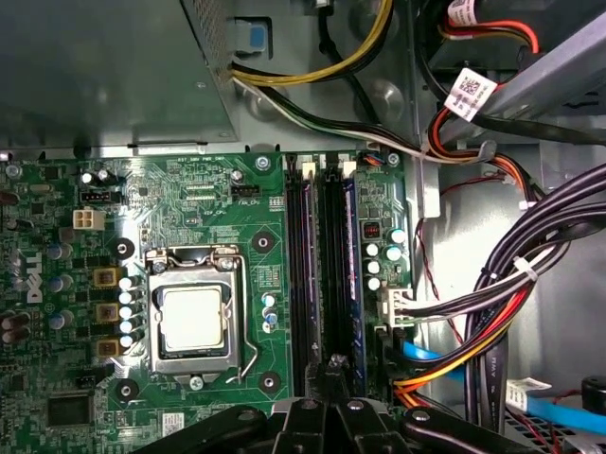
As the crow flies, the surface at (398, 391) to the surface at (583, 121) is 6 inches.
Comparing how far the surface at (64, 297) and the surface at (583, 346) are from the camera, the farther is the surface at (583, 346).
Of the surface at (409, 431) and the surface at (218, 406), the one with the larger depth is the surface at (218, 406).
The picture puts the surface at (583, 121) at a depth of 7 inches.
The direct distance between the surface at (409, 431) and the surface at (583, 346) works out to 8 inches.
Looking through the camera, the surface at (398, 391) is about 7 inches away.
Looking through the camera, the surface at (135, 312) is about 8 inches away.
